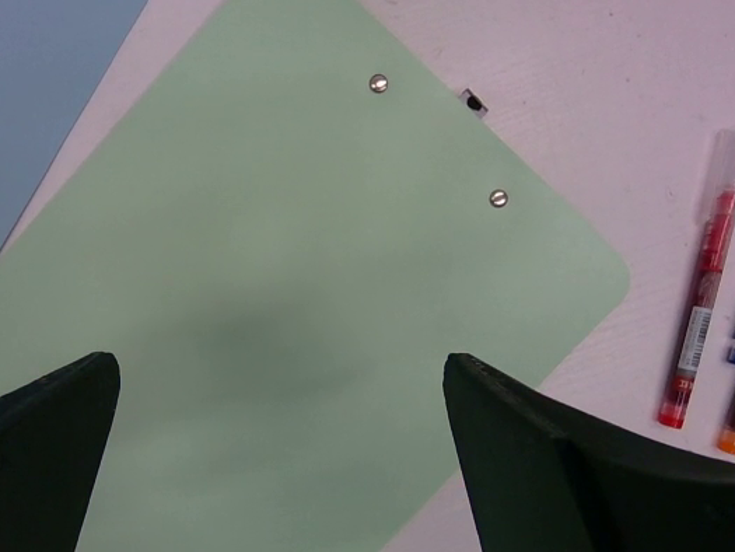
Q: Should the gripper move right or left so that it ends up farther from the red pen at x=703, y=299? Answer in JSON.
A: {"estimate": "left"}
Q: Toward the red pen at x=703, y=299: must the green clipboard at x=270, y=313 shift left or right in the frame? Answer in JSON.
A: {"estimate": "right"}
